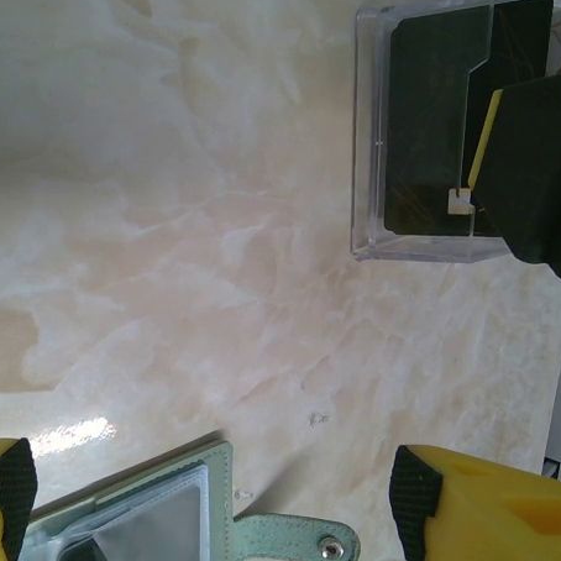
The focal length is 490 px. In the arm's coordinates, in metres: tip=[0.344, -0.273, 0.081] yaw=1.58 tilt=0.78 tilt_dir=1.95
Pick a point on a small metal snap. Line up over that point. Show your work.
Small metal snap: at (331, 549)
Going straight down, the gripper lands at: (61, 374)
Gap right in the image ≈ 0.097 m
Gap up in the image ≈ -0.093 m
Image right, in the arm's axes = (cos(yaw), sin(yaw)) = (cos(1.58), sin(1.58)) = (-0.009, 1.000)
Image up, in the arm's axes = (-sin(yaw), cos(yaw)) = (-1.000, -0.009)
Move = gap right × image right + gap up × image up = 0.097 × (-0.009, 1.000) + (-0.093) × (-1.000, -0.009) = (0.092, 0.098) m
Goal = tip + move = (0.344, -0.273) + (0.092, 0.098) = (0.436, -0.175) m
Length of the move = √(0.092² + 0.098²) = 0.134 m
Lined up before moving (within 0.02 m)? 0.134 ≥ 0.02, so no
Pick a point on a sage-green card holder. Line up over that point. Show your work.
Sage-green card holder: at (161, 524)
Going straight down, the gripper lands at: (61, 374)
Gap right in the image ≈ 0.027 m
Gap up in the image ≈ -0.058 m
Image right, in the arm's axes = (cos(yaw), sin(yaw)) = (cos(1.58), sin(1.58)) = (-0.009, 1.000)
Image up, in the arm's axes = (-sin(yaw), cos(yaw)) = (-1.000, -0.009)
Move = gap right × image right + gap up × image up = 0.027 × (-0.009, 1.000) + (-0.058) × (-1.000, -0.009) = (0.058, 0.028) m
Goal = tip + move = (0.344, -0.273) + (0.058, 0.028) = (0.402, -0.245) m
Length of the move = √(0.058² + 0.028²) = 0.064 m
Lined up before moving (within 0.02 m)? 0.064 ≥ 0.02, so no
